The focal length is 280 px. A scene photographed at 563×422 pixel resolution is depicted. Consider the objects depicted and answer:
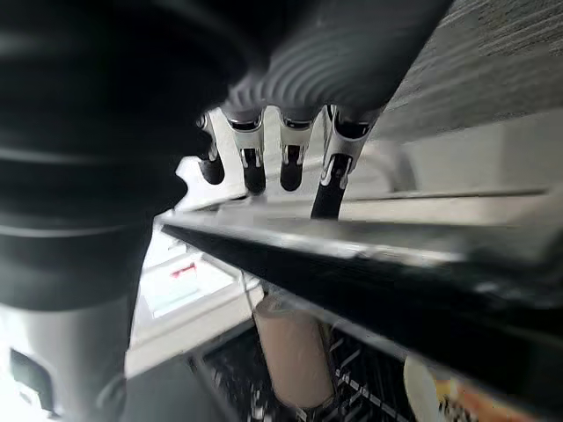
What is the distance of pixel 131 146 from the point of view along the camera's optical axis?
4.8 cm

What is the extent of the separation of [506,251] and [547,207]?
2.81 inches

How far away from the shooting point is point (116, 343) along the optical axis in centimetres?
6.4

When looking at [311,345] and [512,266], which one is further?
[311,345]

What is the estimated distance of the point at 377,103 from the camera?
0.086m

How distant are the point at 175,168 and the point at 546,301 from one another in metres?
0.107

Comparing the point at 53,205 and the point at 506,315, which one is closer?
the point at 53,205

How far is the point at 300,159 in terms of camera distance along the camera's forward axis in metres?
0.167

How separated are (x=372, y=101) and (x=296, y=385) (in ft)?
1.015

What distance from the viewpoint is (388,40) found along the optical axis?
0.064m

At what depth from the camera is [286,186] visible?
7.31 inches

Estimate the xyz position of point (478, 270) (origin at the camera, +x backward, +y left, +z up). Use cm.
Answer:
(-7.9, -6.0, -1.3)

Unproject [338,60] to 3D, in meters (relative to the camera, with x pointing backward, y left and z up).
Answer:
(-0.069, -0.018, 0.041)

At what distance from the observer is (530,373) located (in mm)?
62

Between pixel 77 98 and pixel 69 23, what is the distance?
0.010 m

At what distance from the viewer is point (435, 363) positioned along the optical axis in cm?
7.4

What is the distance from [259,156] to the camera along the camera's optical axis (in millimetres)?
168

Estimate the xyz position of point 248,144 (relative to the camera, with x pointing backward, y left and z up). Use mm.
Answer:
(-158, 11, 47)

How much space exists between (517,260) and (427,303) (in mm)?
29

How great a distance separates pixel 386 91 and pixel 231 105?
49mm

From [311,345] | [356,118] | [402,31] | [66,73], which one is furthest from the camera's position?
[311,345]

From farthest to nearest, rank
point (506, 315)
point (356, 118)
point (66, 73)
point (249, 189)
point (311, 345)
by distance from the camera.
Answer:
point (311, 345), point (249, 189), point (356, 118), point (506, 315), point (66, 73)

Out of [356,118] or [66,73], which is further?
[356,118]
